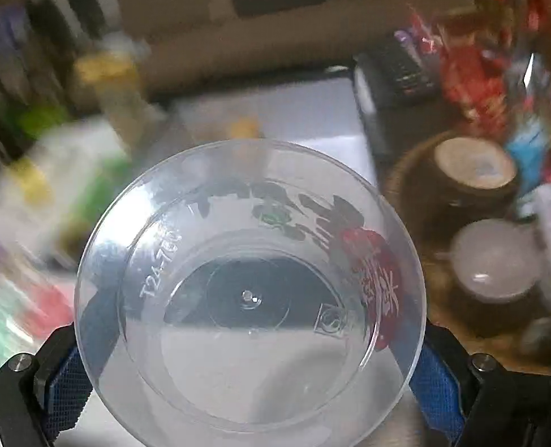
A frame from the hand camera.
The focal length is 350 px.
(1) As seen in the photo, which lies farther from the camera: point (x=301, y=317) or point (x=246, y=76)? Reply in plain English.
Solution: Point (x=246, y=76) is further.
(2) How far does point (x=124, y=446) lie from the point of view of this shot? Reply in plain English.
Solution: 27.2 centimeters, roughly.
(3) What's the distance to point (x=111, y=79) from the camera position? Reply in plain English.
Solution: Looks like 52.4 centimeters.
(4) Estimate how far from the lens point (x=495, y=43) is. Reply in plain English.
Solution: Around 30.4 centimeters.
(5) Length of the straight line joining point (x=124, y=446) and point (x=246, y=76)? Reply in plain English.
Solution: About 108.3 centimeters, straight-line.
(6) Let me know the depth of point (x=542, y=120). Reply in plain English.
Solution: The depth is 29.2 centimeters.
